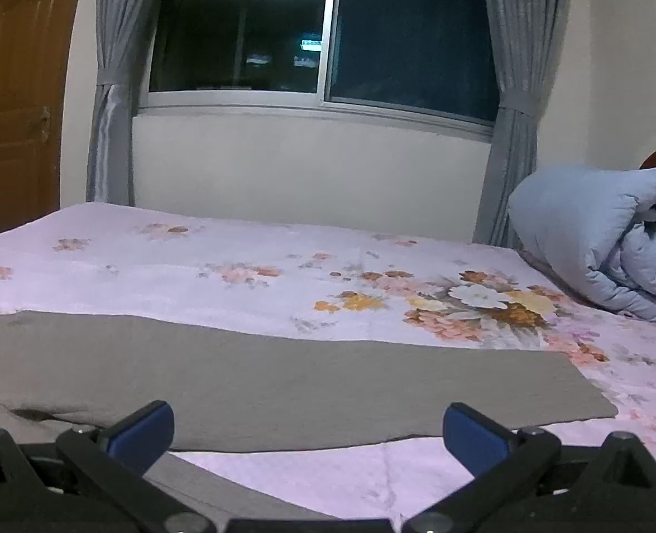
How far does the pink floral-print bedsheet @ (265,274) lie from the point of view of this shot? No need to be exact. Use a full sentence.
The pink floral-print bedsheet @ (265,274) is at a depth of 72 cm.
